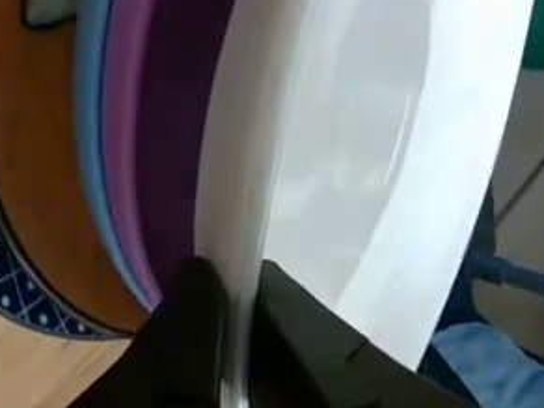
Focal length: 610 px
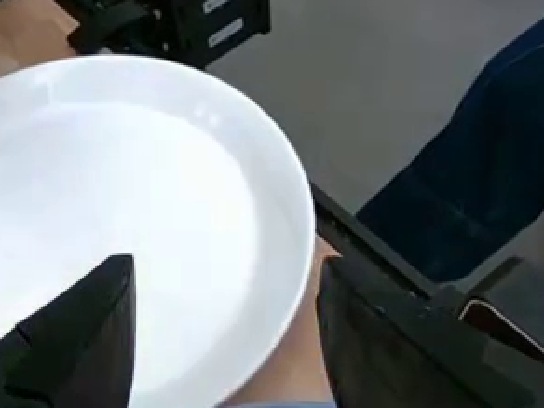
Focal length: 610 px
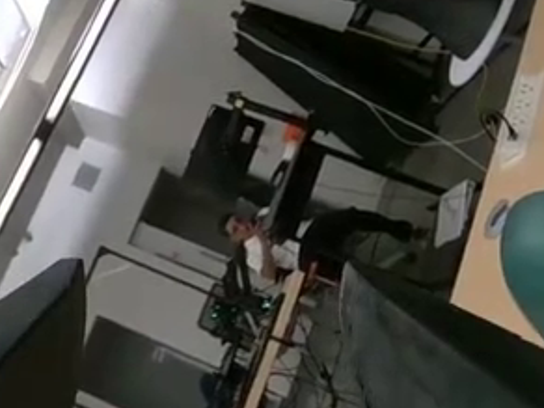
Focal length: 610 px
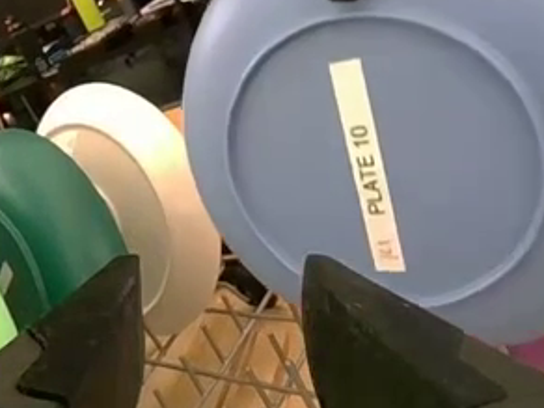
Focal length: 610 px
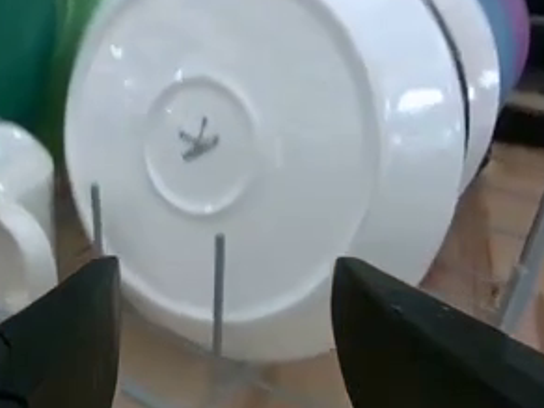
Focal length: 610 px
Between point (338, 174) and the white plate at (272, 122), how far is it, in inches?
About 1.4 in, straight-line.
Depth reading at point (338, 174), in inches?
About 10.1 in.
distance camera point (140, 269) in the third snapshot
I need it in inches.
About 164.6 in from the camera.
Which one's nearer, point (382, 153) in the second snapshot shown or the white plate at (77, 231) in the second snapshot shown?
It's the white plate at (77, 231) in the second snapshot shown.
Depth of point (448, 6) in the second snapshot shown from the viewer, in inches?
Close to 51.4 in.
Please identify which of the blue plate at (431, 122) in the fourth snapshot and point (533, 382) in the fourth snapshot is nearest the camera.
Point (533, 382) in the fourth snapshot sits closer.
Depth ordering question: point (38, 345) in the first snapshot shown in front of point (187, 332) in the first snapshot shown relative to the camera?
no
